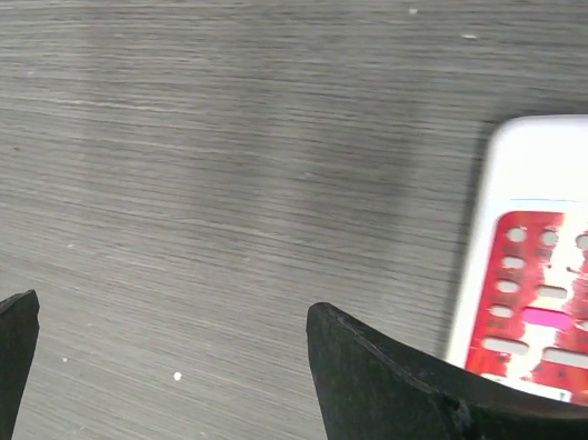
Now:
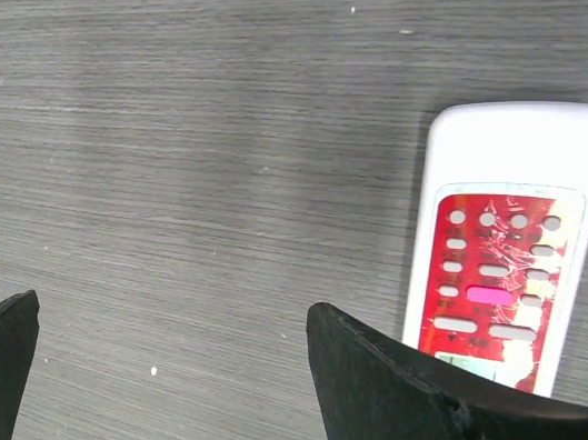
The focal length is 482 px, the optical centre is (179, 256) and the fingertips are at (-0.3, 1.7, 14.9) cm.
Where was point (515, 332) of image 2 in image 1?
[571, 358]
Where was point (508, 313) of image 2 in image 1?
[565, 338]
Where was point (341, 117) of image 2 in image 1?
[393, 124]
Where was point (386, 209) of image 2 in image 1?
[434, 222]
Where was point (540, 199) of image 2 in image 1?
out of view
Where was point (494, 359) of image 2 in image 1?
[546, 384]
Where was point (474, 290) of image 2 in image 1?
[529, 312]
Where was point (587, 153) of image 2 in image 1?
out of view
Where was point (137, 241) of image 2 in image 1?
[166, 243]
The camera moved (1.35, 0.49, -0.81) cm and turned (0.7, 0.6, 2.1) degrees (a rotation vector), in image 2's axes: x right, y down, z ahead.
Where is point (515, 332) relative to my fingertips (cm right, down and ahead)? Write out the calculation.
In image 1: (571, 358)
Lens distortion: small
Without the rotation = (571, 358) rotated by (-0.7, -0.6, -2.1) degrees = (567, 349)
Disparity in x = 567 - 515 = 52 px
Pixels from centre = 567 - 179 = 388 px
Depth = (focal length * move right - pixels from centre * move ahead) / disparity = (482 * 1.35 - 388 * (-0.81)) / 52 = (650.7 - (-314.28)) / 52 = 964.98 / 52 = 18.6 cm
Right of the camera = (x - centre x) * depth / focal length = (515 - 179) * 18.6 / 482 = 13.0 cm
Down from the camera = (y - centre y) * depth / focal length = (332 - 256) * 18.6 / 482 = 2.9 cm
Offset = (right, down, depth) - fingertips = (13.0, 2.9, 18.6) - (-0.3, 1.7, 14.9) = (13.3, 1.2, 3.7) cm
Between the fingers? no
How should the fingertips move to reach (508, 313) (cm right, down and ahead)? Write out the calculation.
In image 1: (565, 338)
Lens distortion: small
Without the rotation = (565, 338) rotated by (-0.7, -0.6, -2.1) degrees = (560, 329)
Disparity in x = 560 - 508 = 52 px
Pixels from centre = 560 - 179 = 381 px
Depth = (focal length * move right - pixels from centre * move ahead) / disparity = (482 * 1.35 - 381 * (-0.81)) / 52 = (650.7 - (-308.61)) / 52 = 959.31 / 52 = 18.4 cm
Right of the camera ~ 12.7 cm
Down from the camera ~ 2.2 cm
Offset = (right, down, depth) - fingertips = (12.7, 2.2, 18.4) - (-0.3, 1.7, 14.9) = (13.0, 0.5, 3.5) cm
Between the fingers? no
